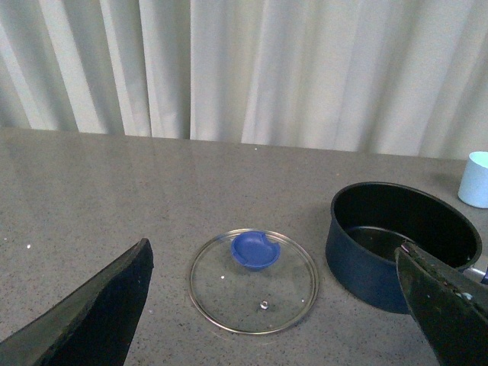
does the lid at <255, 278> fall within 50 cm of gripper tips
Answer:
yes
